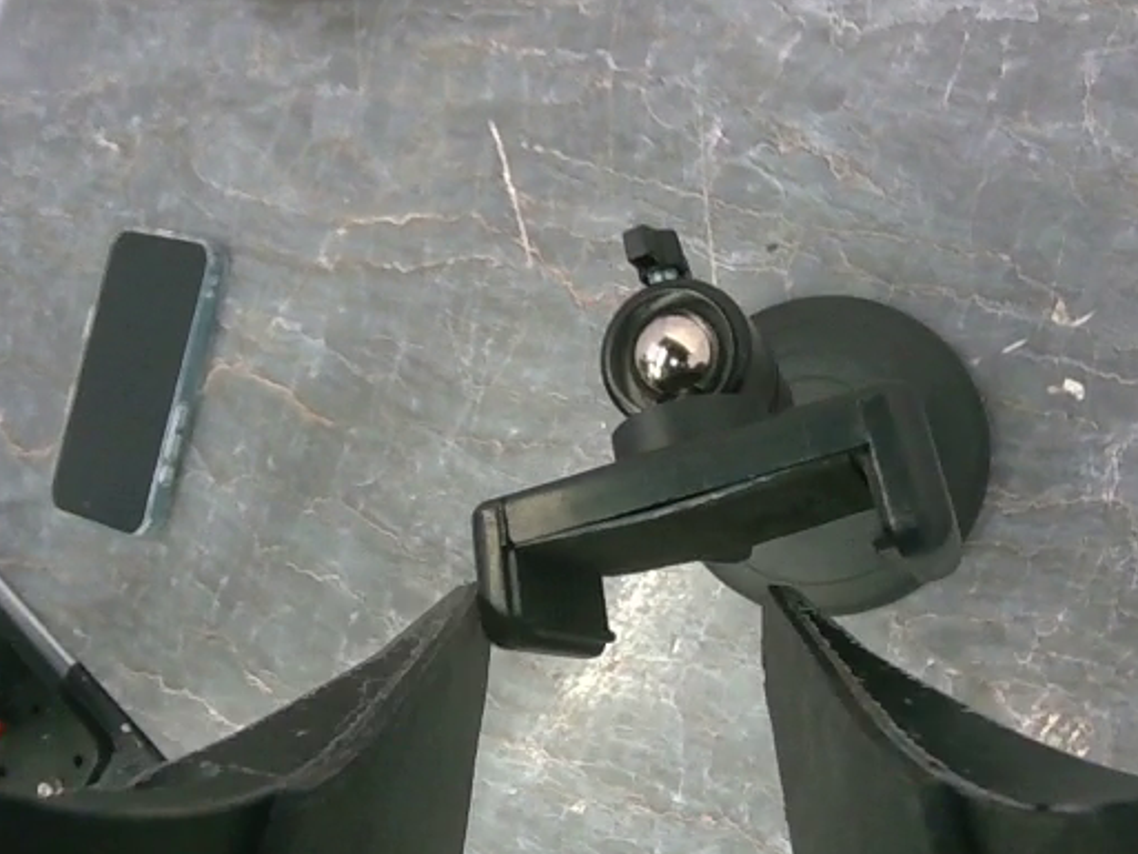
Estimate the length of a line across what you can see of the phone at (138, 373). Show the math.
Real span ≈ 14.6 cm
Endpoints: (103, 524), (172, 235)
Span in pixels = √((172 − 103)² + (524 − 235)²) = 297 px
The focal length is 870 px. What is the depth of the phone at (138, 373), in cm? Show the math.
Depth = focal length × real span ÷ span in pixels = 870 × 14.6 ÷ 297 = 42.8 cm
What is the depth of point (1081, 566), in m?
0.278
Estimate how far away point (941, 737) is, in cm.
8.3
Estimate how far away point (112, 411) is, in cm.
42.6
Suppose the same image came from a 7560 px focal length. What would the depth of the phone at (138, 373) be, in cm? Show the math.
Depth = focal length × real span ÷ span in pixels = 7560 × 14.6 ÷ 297 = 371.6 cm
